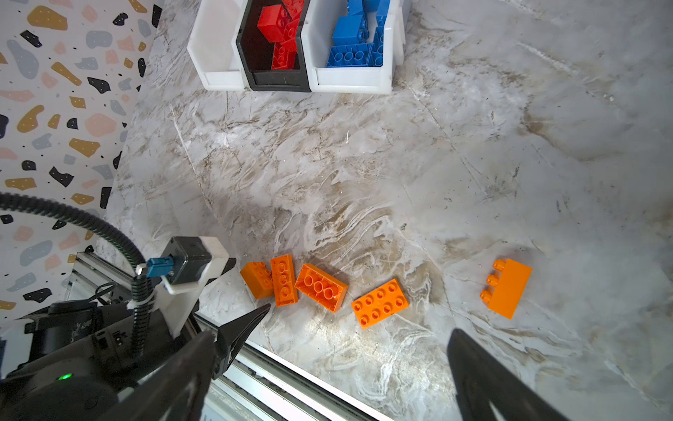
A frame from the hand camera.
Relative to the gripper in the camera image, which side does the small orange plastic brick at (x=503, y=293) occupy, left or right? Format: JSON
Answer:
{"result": "right"}
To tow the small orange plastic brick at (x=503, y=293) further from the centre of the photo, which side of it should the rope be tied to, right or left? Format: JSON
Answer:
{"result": "right"}
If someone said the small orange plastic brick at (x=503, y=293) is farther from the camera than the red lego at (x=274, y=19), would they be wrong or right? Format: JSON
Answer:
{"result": "wrong"}
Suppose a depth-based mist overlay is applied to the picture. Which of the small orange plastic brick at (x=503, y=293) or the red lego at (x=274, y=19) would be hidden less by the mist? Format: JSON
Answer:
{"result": "the small orange plastic brick"}
